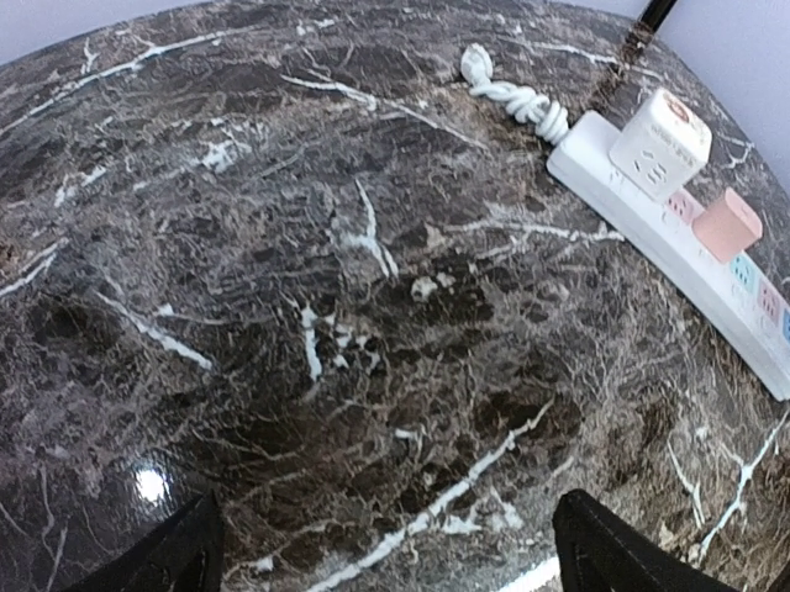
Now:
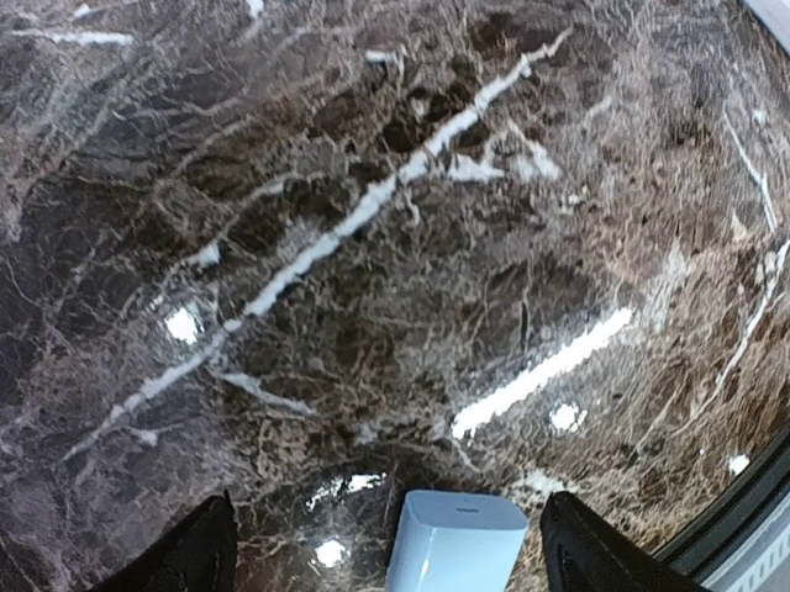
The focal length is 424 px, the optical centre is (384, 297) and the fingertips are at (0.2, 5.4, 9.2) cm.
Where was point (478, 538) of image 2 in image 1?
out of view
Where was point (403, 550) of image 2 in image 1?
out of view
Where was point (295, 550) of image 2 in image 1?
out of view
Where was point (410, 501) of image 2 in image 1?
out of view
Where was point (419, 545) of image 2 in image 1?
out of view
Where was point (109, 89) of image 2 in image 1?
[190, 406]
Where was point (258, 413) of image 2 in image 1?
out of view
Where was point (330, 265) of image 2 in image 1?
[352, 585]
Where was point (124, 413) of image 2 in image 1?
out of view
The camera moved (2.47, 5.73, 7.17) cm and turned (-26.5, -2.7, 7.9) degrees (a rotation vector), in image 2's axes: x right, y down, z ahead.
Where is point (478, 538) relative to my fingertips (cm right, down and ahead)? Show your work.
In image 1: out of view, so can't triangulate
Depth ≈ 11.7 cm
Right of the camera ≈ 3.0 cm
Down from the camera ≈ 7.6 cm
Offset = (right, down, depth) − fingertips = (3.0, 7.6, 11.7) − (0.2, 5.4, 9.2) = (2.8, 2.2, 2.5) cm
Would closing now pinch that exact spot? no
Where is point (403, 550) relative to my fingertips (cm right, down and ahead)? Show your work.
In image 1: out of view, so can't triangulate
Depth ≈ 12.4 cm
Right of the camera ≈ 0.6 cm
Down from the camera ≈ 8.5 cm
Offset = (right, down, depth) − fingertips = (0.6, 8.5, 12.4) − (0.2, 5.4, 9.2) = (0.4, 3.1, 3.2) cm
Would closing now pinch that exact spot? no
